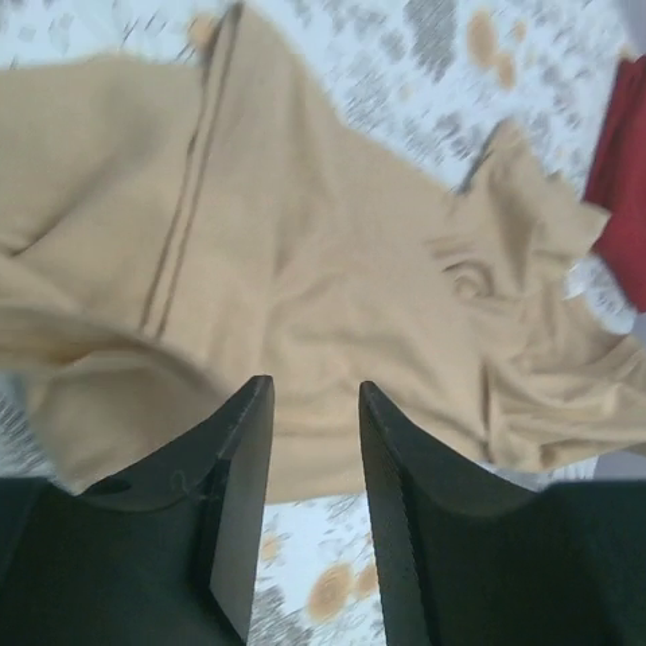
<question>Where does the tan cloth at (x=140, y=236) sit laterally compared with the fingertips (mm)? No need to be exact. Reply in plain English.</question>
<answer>In the left-right direction, the tan cloth at (x=140, y=236) is displaced from the claw by 75 mm left.</answer>
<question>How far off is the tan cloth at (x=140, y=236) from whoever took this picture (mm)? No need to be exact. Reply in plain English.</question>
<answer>The tan cloth at (x=140, y=236) appears at a camera distance of 228 mm.</answer>
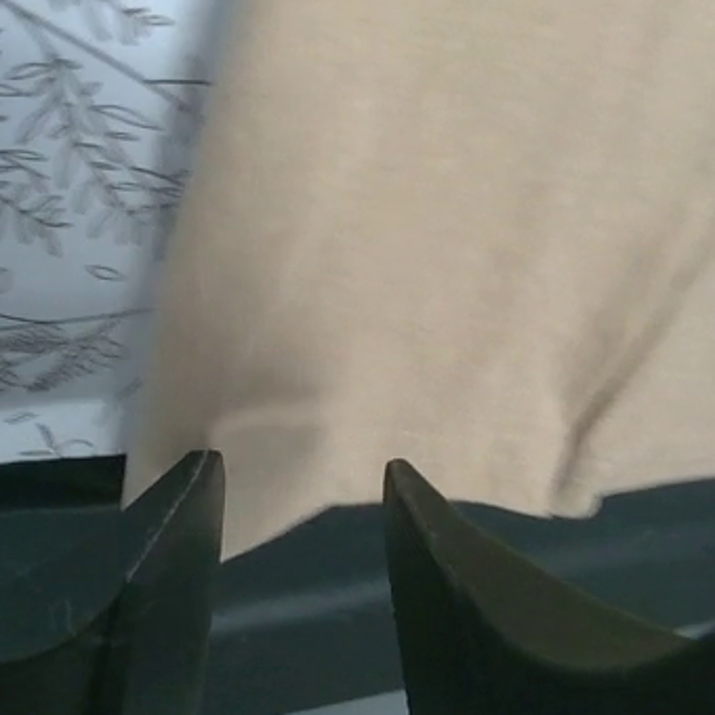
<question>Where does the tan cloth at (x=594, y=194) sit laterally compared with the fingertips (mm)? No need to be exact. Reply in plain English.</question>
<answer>In the left-right direction, the tan cloth is displaced from the claw by 57 mm right.</answer>
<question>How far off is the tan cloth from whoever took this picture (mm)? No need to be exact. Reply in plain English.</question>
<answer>The tan cloth appears at a camera distance of 159 mm.</answer>
